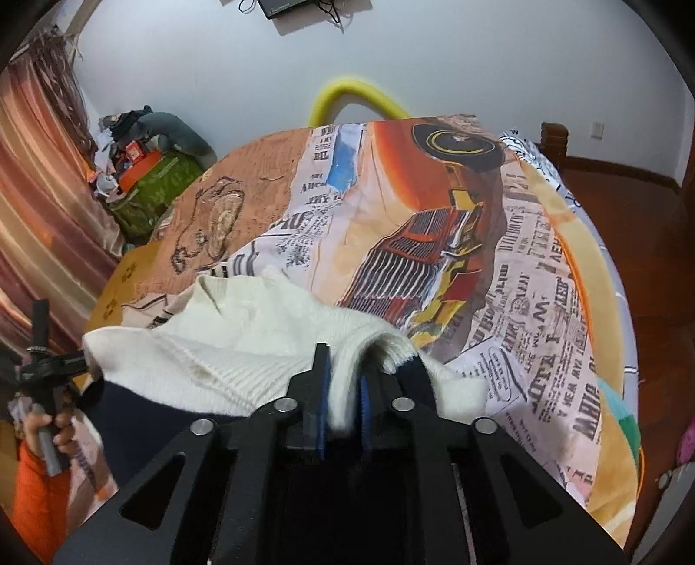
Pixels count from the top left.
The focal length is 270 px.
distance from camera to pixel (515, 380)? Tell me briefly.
13.0 centimetres from the camera.
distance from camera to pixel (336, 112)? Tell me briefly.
104.2 centimetres from the camera.
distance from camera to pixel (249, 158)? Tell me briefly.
52.1 centimetres from the camera.
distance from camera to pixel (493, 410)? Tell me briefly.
12.5 centimetres from the camera.
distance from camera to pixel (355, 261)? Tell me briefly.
22.2 centimetres from the camera.
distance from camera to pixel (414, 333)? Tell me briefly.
17.2 centimetres from the camera.
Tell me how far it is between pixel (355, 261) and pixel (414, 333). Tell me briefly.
That's roughly 8.1 centimetres.
